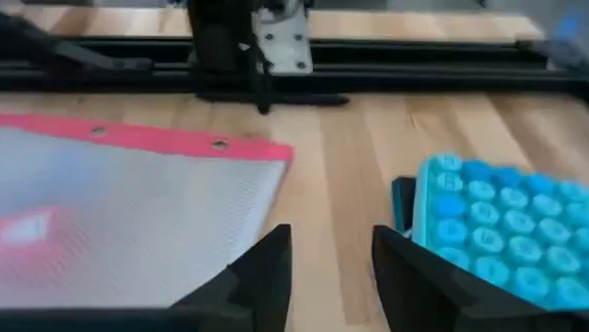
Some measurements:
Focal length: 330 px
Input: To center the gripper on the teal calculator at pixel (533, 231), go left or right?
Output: right
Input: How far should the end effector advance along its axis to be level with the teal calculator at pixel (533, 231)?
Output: approximately 0.078 meters
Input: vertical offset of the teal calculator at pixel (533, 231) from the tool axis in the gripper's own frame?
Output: 0.039 meters down
